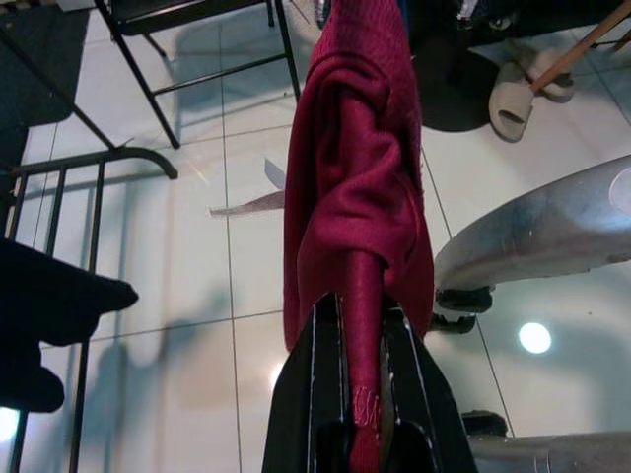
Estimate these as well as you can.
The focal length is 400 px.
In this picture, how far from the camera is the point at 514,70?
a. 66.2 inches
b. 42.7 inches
b
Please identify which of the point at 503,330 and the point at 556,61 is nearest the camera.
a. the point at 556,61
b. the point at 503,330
b
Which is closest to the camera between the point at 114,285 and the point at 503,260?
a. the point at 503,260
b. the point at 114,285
a
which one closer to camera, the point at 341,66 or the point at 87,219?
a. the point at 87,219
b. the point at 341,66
b
